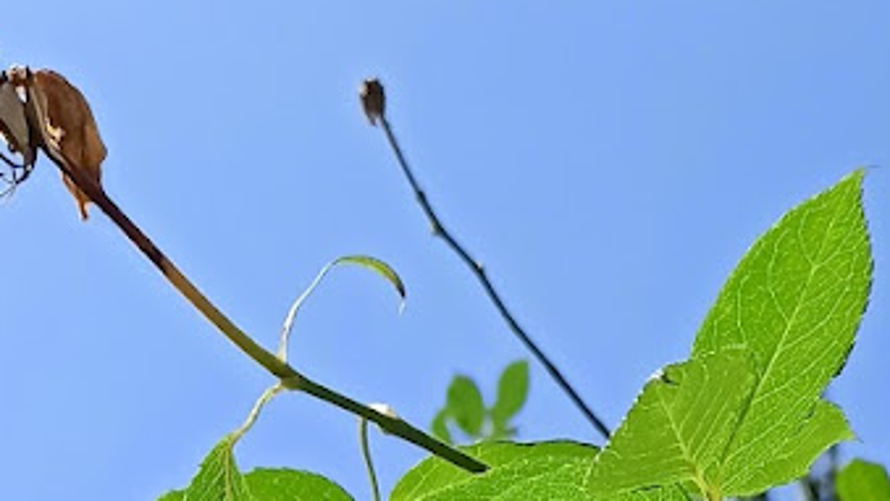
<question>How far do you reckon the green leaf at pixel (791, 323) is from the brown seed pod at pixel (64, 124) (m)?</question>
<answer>Just about 0.121 m.</answer>
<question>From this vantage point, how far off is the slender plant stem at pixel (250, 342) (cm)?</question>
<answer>Around 39.5 cm.</answer>
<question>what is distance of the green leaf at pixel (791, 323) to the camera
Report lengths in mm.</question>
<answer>About 371 mm from the camera.</answer>
